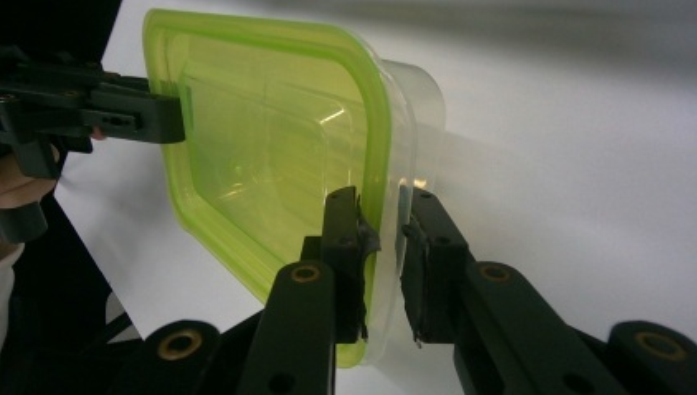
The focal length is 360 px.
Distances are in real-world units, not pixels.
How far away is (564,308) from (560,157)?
0.05 metres

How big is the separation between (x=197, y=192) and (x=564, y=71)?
0.18 meters

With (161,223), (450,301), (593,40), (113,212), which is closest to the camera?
(450,301)

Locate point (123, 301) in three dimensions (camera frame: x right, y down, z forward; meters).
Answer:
(-0.192, 0.089, 0.304)

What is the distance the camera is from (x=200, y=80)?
16.7 cm

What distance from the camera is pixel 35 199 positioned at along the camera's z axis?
0.697 ft

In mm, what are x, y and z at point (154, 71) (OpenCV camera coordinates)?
(-90, -59, 166)

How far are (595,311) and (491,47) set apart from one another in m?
0.11

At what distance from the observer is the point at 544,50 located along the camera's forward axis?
0.458 feet

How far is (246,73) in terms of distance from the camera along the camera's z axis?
0.15m

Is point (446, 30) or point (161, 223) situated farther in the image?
point (161, 223)

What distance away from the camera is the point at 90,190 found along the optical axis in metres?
0.37

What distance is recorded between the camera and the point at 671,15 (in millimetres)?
119

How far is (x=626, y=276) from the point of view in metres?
0.12

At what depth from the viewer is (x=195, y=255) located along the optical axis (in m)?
0.25

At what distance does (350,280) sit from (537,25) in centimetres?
13.4

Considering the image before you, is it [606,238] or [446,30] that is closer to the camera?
[606,238]
